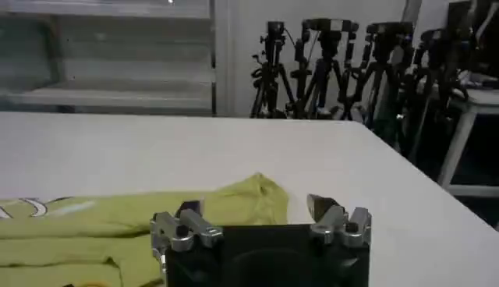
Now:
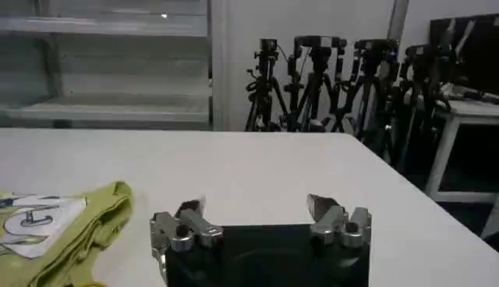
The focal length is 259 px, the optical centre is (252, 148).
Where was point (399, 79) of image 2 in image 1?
[413, 66]
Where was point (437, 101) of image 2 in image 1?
[453, 90]
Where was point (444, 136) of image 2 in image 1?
[460, 126]
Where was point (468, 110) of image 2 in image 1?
[487, 99]
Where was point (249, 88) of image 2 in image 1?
[254, 74]
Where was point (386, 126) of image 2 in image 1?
[397, 116]
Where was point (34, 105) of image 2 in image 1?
[36, 90]
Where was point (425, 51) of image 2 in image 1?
[442, 36]
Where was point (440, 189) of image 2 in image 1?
[452, 182]
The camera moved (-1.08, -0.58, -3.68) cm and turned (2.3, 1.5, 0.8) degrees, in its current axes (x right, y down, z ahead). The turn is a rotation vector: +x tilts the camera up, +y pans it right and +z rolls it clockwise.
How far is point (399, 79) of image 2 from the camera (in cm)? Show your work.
Same point in image 1: (413, 66)
Lens distortion: small
Corrected for the turn = (413, 66) rotated by (-2.3, -1.5, -0.8) degrees = (401, 76)
Shift in y = 76 - 79 = -3 px, too small to triangulate
Depth by eye ~ 145.5 cm
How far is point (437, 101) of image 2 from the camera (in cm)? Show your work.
Same point in image 1: (453, 90)
Lens distortion: small
Corrected for the turn = (453, 90) rotated by (-2.3, -1.5, -0.8) degrees = (440, 99)
Shift in x = 440 - 437 = 3 px, too small to triangulate
Depth by eye ~ 118.5 cm
